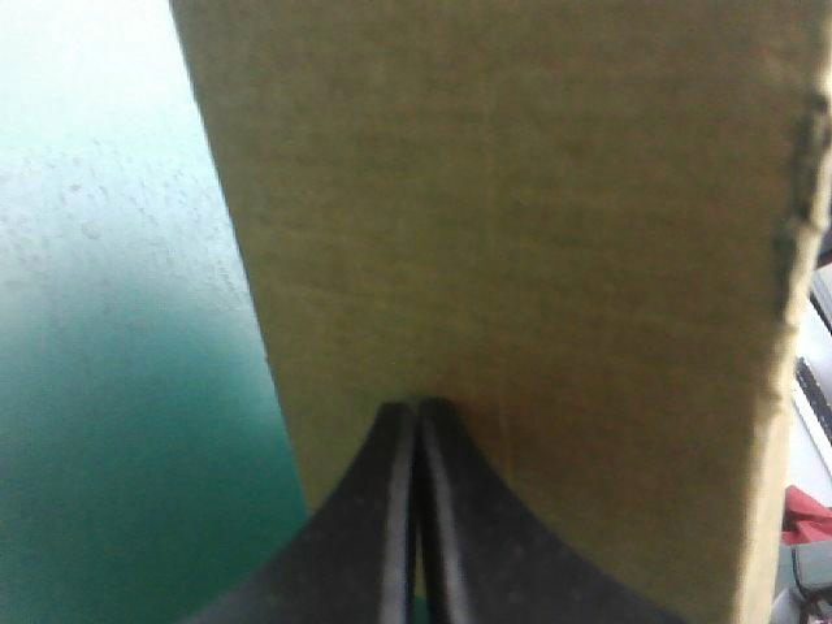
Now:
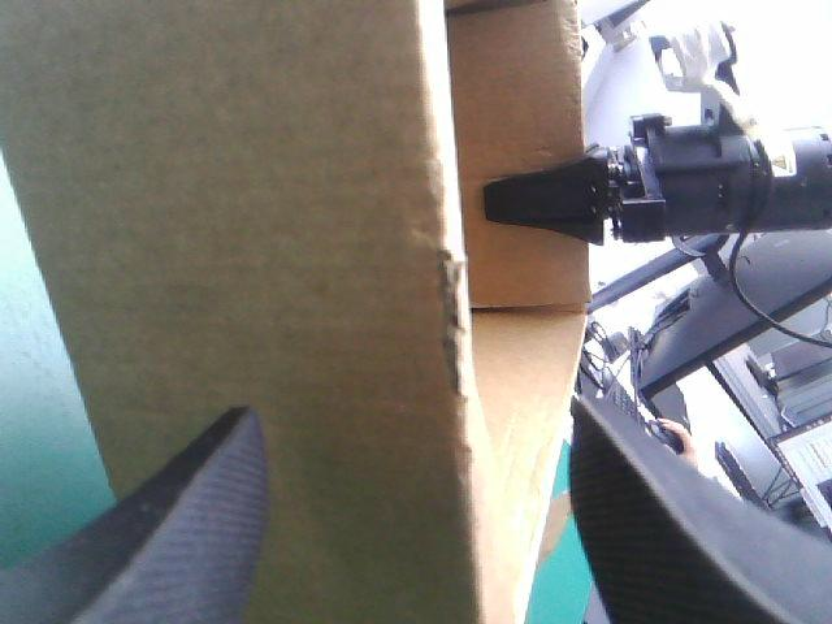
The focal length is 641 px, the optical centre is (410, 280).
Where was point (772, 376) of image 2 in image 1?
out of view
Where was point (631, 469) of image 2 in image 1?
on the gripper
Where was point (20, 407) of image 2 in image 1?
[121, 254]
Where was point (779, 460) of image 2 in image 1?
out of view
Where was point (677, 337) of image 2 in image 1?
hidden
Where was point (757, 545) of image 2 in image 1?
on the gripper
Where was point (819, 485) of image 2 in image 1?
out of view
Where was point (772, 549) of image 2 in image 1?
on the gripper
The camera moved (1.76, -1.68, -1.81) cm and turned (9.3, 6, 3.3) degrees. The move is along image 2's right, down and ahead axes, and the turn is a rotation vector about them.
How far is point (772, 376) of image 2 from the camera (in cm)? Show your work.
Match in image 1: out of view, so can't triangulate
Depth by eye ≈ 286.6 cm
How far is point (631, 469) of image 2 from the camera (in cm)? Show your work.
Match in image 1: it moves with the camera, so can't triangulate
Depth by eye ≈ 9.1 cm
